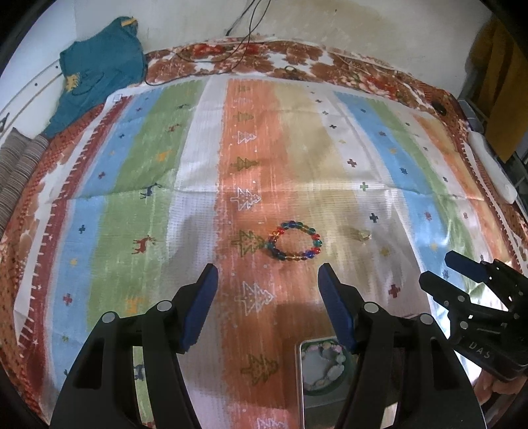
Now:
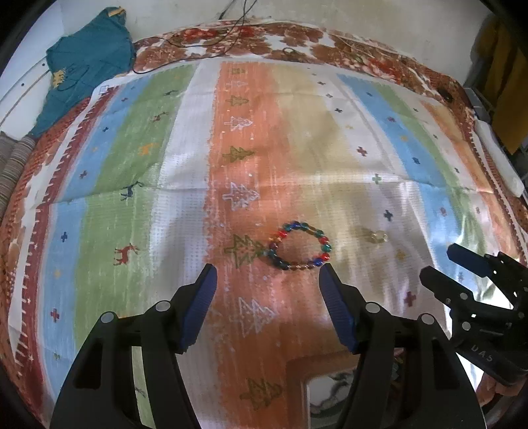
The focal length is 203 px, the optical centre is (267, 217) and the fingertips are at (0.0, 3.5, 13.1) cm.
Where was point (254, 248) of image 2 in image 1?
[256, 241]
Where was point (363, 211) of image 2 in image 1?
[351, 213]
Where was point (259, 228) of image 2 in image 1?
[261, 226]
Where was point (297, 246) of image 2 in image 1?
[293, 241]
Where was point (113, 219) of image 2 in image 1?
[132, 215]
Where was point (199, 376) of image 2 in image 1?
[206, 349]
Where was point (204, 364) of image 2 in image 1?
[210, 338]
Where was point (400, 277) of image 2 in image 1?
[384, 270]
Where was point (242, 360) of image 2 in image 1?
[244, 336]
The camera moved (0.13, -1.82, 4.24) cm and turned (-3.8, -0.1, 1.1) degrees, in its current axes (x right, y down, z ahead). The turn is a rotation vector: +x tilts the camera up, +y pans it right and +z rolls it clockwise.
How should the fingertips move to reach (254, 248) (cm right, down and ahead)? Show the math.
Match in image 1: (256, 241)
Lens distortion: small
Without the rotation = (256, 241) rotated by (3.8, 0.1, -1.1) degrees = (257, 228)
Shift in y = 228 - 248 = -20 px
Pixels from centre = 228 - 217 = 11 px
Depth = (focal length * move down - pixels from centre * move ahead) / shift = (203 * (-1.82) - 11 * 4.24) / (-20) = (-369.46 - 46.64) / (-20) = -416.1 / (-20) = 20.8 cm
Right of the camera = (x - centre x) * depth / focal length = (254 - 267) * 20.8 / 203 = -1.3 cm
Down from the camera = (y - centre y) * depth / focal length = (248 - 217) * 20.8 / 203 = 3.2 cm
Offset = (right, down, depth) - fingertips = (-1.3, 3.2, 20.8) - (0.0, 3.5, 13.1) = (-1.3, -0.3, 7.7) cm
Is that point where the fingertips would close? no
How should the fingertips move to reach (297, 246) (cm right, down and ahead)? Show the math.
Match in image 1: (293, 241)
Lens distortion: small
Without the rotation = (293, 241) rotated by (3.8, 0.1, -1.1) degrees = (294, 227)
Shift in y = 227 - 246 = -19 px
Pixels from centre = 227 - 217 = 10 px
Depth = (focal length * move down - pixels from centre * move ahead) / shift = (203 * (-1.82) - 10 * 4.24) / (-19) = (-369.46 - 42.4) / (-19) = -411.86 / (-19) = 21.7 cm
Right of the camera = (x - centre x) * depth / focal length = (297 - 267) * 21.7 / 203 = 3.2 cm
Down from the camera = (y - centre y) * depth / focal length = (246 - 217) * 21.7 / 203 = 3.1 cm
Offset = (right, down, depth) - fingertips = (3.2, 3.1, 21.7) - (0.0, 3.5, 13.1) = (3.2, -0.4, 8.6) cm
Is that point where the fingertips would close? no
